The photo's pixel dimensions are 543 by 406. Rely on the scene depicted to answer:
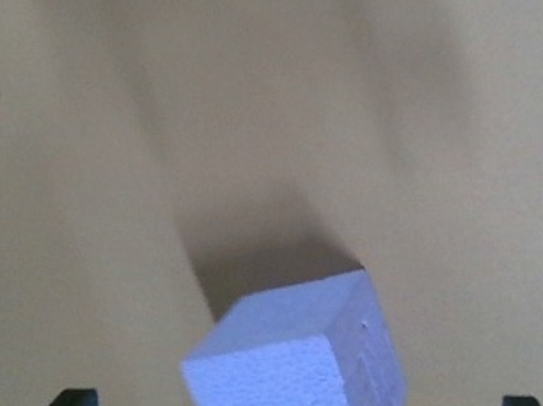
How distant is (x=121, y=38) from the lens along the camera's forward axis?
28.7 cm

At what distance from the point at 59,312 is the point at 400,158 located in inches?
7.06

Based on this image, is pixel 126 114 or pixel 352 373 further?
pixel 126 114

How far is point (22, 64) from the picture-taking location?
1.002 feet

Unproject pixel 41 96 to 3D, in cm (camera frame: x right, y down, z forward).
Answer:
(-9.9, -4.6, 30.7)

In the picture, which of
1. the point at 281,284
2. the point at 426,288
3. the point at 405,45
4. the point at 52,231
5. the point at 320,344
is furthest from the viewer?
the point at 52,231

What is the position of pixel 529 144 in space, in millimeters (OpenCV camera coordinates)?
(96, -22, 248)

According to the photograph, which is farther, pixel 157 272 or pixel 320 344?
pixel 157 272

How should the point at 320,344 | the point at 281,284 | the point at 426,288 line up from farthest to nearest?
the point at 281,284 > the point at 426,288 > the point at 320,344

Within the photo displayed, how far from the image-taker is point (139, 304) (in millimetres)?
322

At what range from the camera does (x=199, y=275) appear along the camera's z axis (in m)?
0.308

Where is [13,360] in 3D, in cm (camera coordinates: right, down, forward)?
(-12.5, 7.7, 35.4)

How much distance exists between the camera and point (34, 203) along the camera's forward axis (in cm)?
32.4

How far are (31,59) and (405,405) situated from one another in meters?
0.219

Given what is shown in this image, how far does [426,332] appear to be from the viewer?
0.927 ft

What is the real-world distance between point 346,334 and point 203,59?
4.82 inches

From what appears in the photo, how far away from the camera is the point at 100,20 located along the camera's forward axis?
0.288 m

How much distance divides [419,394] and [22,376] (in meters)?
0.195

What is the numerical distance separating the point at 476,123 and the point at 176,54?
0.403 ft

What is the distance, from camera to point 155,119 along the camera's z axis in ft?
0.962

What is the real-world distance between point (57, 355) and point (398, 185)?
0.616 ft

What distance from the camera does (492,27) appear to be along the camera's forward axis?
24.0cm
